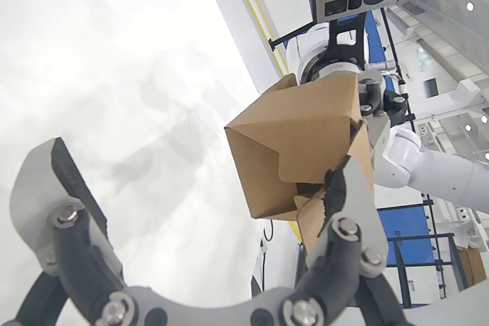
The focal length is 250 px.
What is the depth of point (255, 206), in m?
0.180
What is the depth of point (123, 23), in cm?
34.0
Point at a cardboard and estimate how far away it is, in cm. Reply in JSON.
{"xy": [295, 132], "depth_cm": 14.5}
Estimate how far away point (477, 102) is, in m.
4.339
